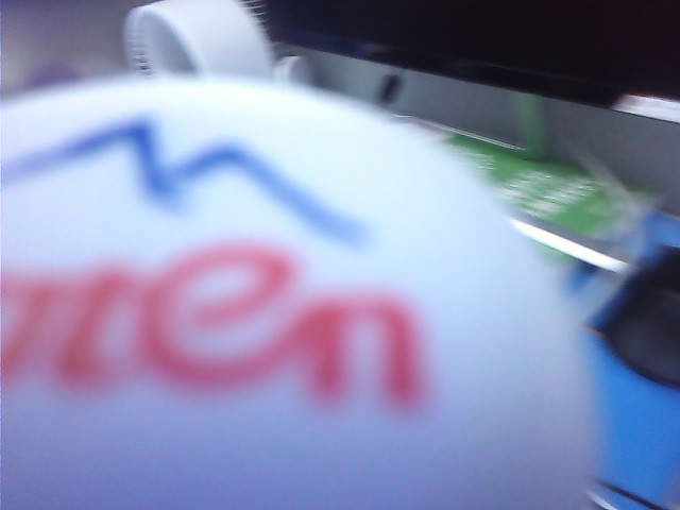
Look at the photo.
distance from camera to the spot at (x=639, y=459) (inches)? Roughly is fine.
11 in

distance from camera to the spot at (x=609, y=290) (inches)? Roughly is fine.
12 in

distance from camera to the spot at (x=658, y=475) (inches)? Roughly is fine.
10 in

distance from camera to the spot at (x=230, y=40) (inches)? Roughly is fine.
23 in

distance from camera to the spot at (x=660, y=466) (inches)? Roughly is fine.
10 in

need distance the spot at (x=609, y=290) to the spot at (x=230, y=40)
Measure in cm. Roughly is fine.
51 cm

